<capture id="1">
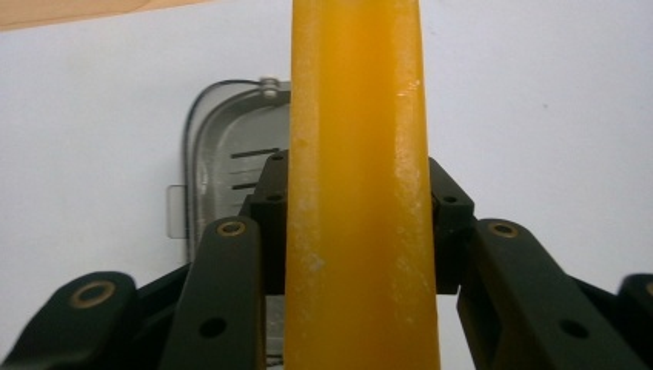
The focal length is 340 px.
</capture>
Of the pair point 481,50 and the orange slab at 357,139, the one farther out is point 481,50.
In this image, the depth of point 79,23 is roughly 0.194 metres.
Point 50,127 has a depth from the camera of 0.178 metres.
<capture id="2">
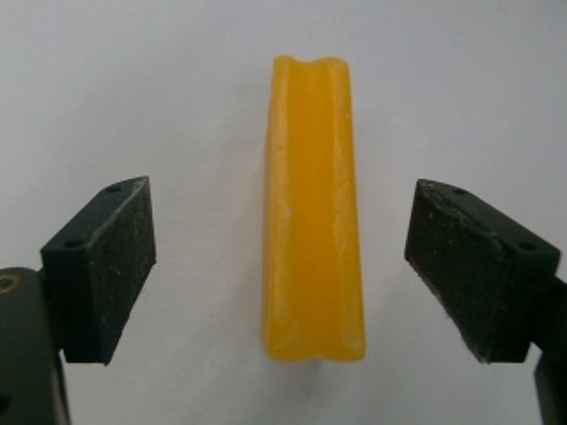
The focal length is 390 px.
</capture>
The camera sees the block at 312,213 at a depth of 0.126 metres.
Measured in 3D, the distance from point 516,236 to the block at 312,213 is 0.060 metres.
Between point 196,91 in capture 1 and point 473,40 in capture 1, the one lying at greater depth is point 473,40 in capture 1.
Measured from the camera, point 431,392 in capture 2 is 0.178 metres away.
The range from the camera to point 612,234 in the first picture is 0.237 metres.
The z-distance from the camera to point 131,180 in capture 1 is 0.180 metres.
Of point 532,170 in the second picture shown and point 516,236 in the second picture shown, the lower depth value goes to point 516,236 in the second picture shown.
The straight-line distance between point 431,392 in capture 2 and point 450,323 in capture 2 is 0.033 metres.
